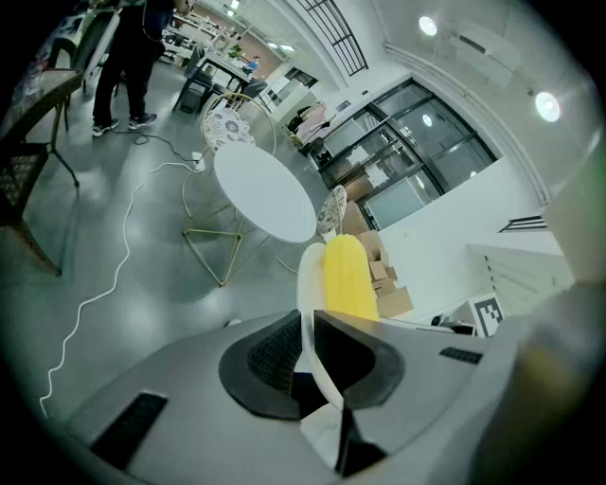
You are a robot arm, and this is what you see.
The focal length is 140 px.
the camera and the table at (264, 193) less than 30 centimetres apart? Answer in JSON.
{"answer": false}
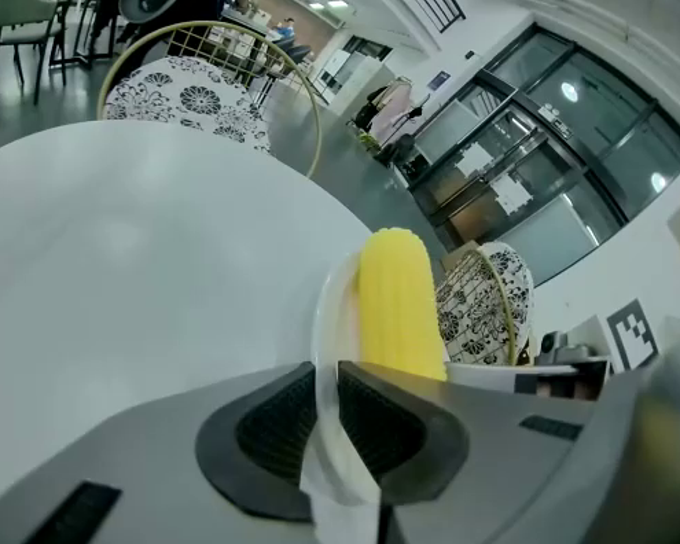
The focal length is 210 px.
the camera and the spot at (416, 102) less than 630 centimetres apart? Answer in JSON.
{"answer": true}
